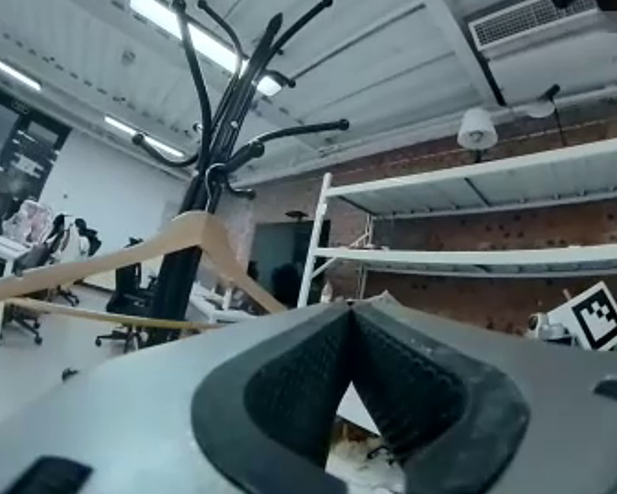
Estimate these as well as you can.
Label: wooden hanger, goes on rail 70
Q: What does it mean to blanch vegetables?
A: Boil them briefly, then cool them in ice water
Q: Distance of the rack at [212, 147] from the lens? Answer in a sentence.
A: It's roughly 0.4 m from the lens.
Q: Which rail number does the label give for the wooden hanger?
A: Rail 70
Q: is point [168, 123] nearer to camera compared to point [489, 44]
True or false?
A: false
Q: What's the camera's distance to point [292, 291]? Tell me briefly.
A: Maybe 2.3 m.
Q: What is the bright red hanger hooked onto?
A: The hanger is not bright red; it is light wood-coloured, and it hangs on the black stand.
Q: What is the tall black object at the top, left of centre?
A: It is a coat stand with curved arms.
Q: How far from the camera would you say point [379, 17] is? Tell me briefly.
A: Close to 1.4 m.
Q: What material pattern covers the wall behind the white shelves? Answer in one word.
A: Brick
